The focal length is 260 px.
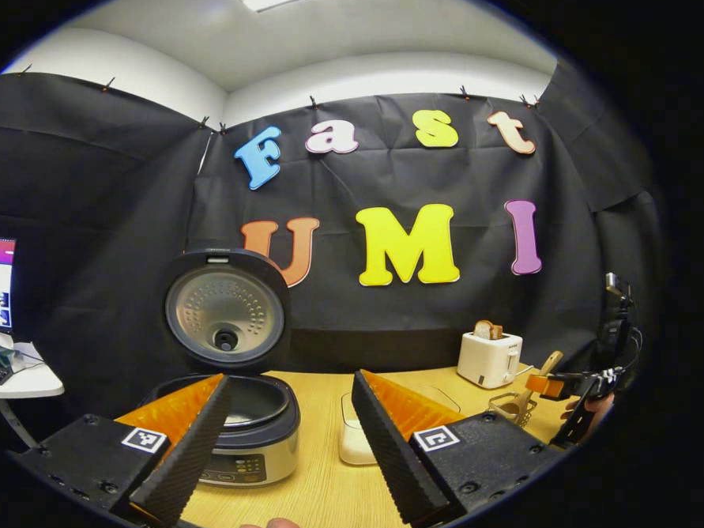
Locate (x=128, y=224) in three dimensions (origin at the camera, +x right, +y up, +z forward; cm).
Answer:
(-81.4, 18.4, 64.2)

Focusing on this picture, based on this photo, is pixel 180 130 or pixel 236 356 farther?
pixel 180 130

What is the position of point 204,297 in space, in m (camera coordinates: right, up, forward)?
(-0.215, -0.057, 0.318)

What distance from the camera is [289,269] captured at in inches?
33.35

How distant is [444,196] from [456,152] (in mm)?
218

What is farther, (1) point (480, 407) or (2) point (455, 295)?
(2) point (455, 295)

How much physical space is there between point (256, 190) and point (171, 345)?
2.694 ft

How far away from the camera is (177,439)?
0.171 ft

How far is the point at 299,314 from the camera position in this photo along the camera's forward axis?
2.662 feet

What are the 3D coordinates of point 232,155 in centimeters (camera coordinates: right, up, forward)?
(-54.8, 61.4, 100.9)

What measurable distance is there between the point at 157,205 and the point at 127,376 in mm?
815

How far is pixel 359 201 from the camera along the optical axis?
2.734 ft

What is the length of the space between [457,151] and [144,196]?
1.218 metres

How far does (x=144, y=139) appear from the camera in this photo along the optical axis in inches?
25.63

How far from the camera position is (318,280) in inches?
32.38

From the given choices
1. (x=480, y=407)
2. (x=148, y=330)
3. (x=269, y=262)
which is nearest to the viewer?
(x=269, y=262)

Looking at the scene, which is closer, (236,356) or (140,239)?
(236,356)

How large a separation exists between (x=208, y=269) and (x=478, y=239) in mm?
753

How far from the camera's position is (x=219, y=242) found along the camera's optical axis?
905mm

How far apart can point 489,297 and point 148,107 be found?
1.600 m

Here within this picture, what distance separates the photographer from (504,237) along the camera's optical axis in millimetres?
714

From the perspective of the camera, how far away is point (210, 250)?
0.941 feet

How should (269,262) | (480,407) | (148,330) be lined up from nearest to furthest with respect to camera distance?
(269,262) < (480,407) < (148,330)
